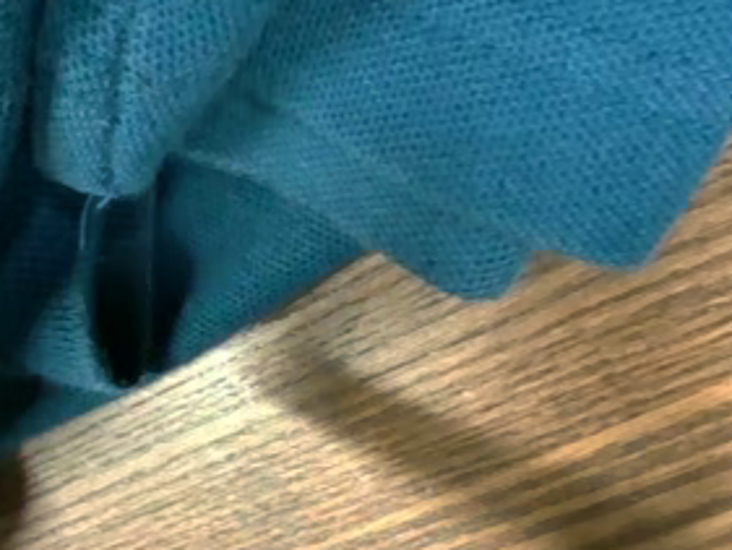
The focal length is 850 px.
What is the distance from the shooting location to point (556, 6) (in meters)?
0.07

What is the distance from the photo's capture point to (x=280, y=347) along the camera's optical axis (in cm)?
12.5

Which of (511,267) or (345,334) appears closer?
(511,267)

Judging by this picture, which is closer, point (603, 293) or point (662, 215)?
point (662, 215)

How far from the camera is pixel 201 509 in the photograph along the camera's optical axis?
13.9cm

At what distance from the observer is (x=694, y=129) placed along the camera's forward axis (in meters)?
0.08

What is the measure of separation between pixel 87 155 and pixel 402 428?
0.06 metres

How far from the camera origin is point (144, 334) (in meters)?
0.12

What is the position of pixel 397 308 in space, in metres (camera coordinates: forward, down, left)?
(0.118, 0.004, -0.004)

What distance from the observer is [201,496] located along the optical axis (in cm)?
13.8

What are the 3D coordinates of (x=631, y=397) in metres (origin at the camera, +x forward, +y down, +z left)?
(0.111, 0.016, -0.035)

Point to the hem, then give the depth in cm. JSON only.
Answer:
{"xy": [423, 204], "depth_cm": 9.0}

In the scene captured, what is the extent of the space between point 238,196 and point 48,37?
3.7 centimetres

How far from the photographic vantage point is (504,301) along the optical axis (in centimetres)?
11.2

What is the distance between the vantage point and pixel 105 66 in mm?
79

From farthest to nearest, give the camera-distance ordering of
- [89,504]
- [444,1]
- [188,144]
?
[89,504]
[188,144]
[444,1]

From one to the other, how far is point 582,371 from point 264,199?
0.05 m

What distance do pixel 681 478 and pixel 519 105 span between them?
2.36 inches
